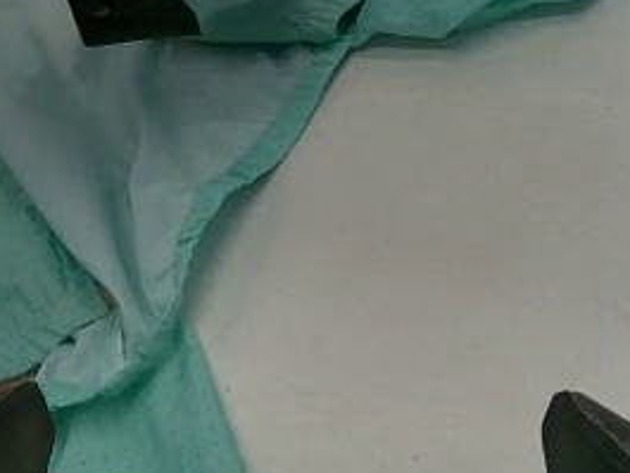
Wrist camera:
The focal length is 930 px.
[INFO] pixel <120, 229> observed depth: 18.5 inches
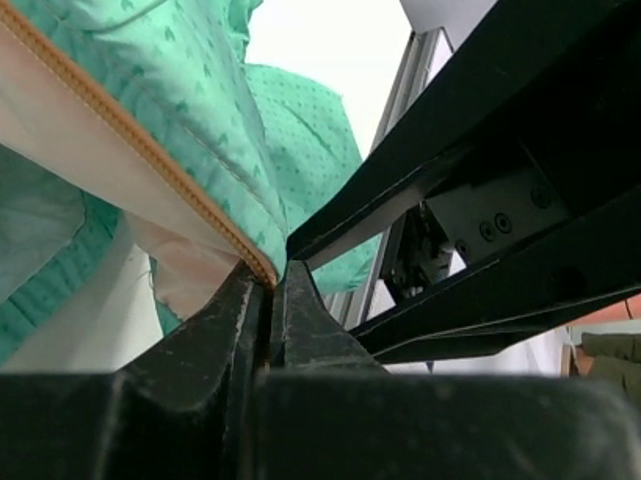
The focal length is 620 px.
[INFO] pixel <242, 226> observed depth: 4.8 inches
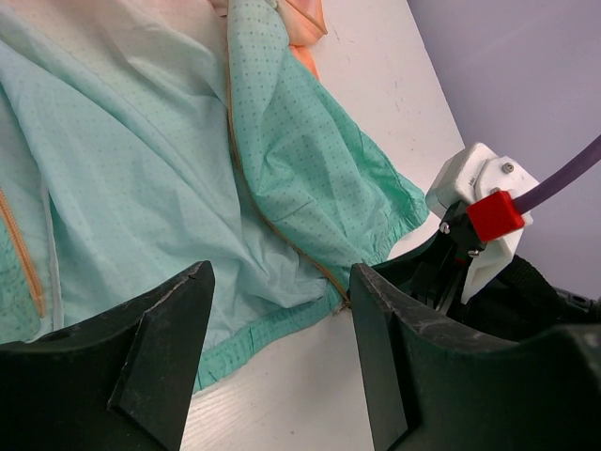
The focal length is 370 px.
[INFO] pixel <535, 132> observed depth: 25.3 inches
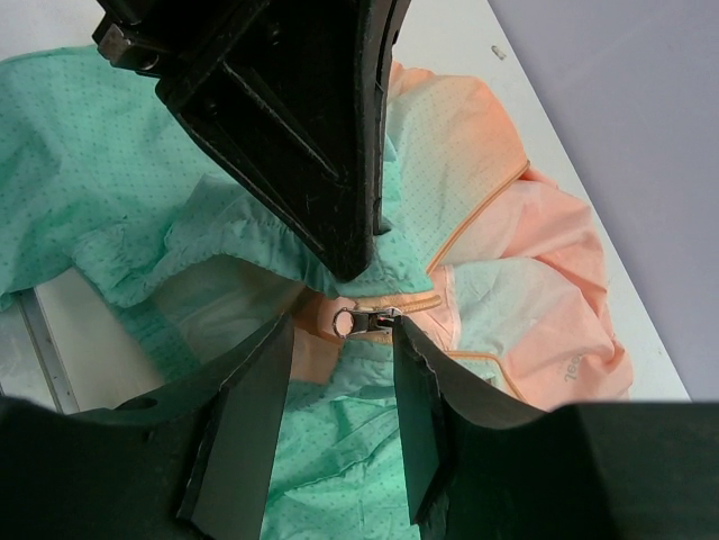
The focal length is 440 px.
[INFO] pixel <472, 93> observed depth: 17.4 inches
